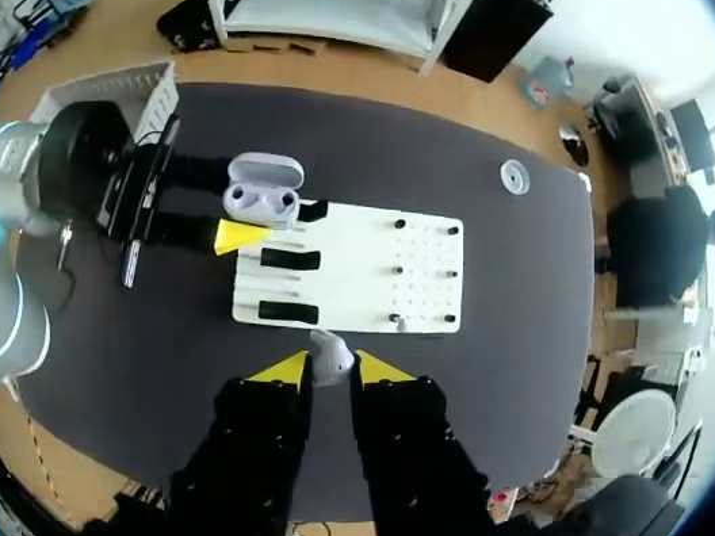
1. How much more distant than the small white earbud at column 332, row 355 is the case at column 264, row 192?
2.9 inches.
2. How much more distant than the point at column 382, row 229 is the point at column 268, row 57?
30.5 inches.
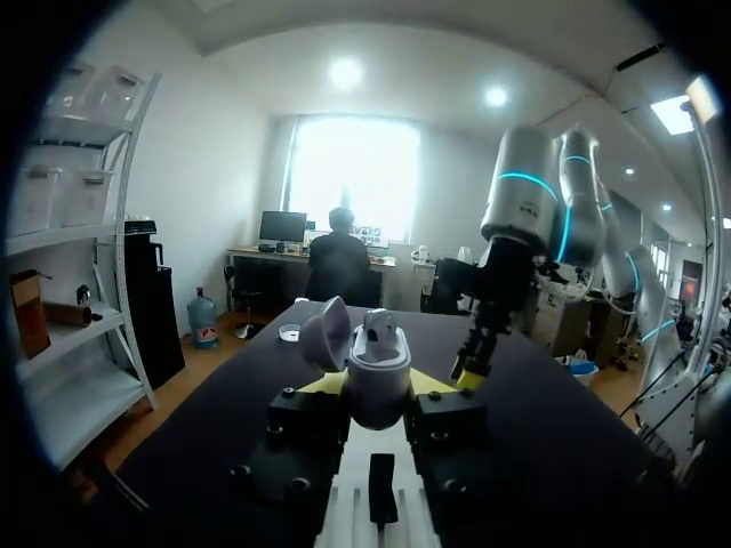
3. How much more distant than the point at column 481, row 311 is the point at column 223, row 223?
72.1 inches.
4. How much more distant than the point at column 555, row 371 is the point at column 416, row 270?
90.8 inches.
